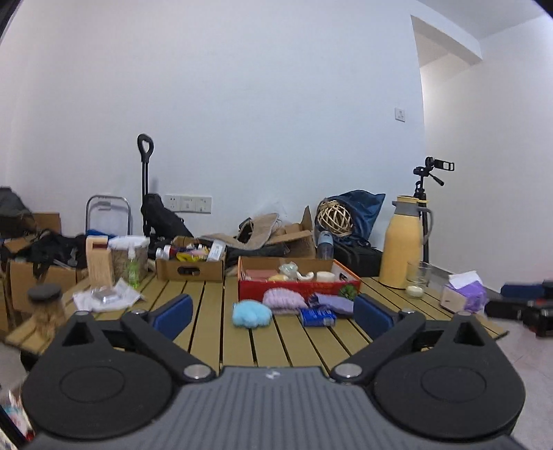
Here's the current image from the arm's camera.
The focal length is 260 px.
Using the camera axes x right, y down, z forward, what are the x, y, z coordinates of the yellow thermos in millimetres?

(417, 32, 745)

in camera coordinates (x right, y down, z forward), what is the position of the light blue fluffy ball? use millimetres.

(-45, 166, 513)

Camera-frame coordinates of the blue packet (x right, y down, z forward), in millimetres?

(93, 181, 528)

